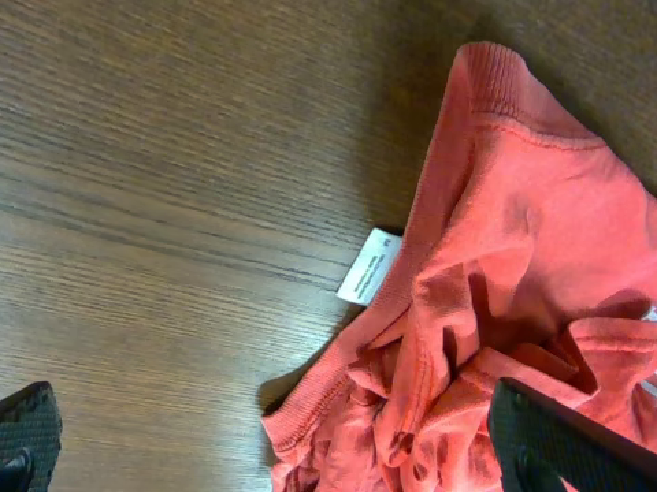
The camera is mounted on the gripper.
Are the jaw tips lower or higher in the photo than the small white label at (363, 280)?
Lower.
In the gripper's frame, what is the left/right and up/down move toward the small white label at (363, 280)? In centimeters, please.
3.6 cm right and 2.1 cm down.
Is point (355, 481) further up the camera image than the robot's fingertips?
No.
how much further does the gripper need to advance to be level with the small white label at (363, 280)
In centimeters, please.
8.8 cm.
